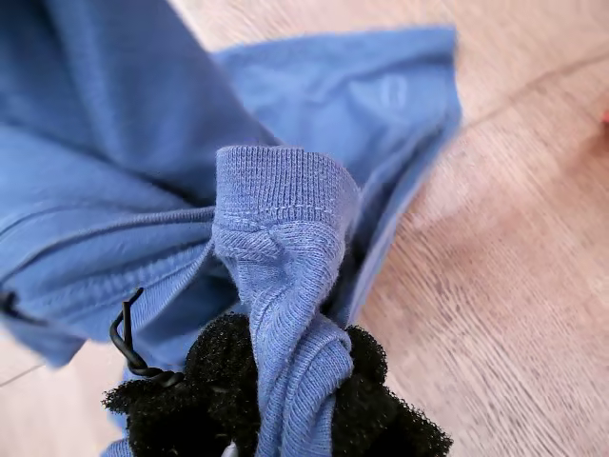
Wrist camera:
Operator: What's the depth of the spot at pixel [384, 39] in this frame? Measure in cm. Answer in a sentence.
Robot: That's 24.0 cm.
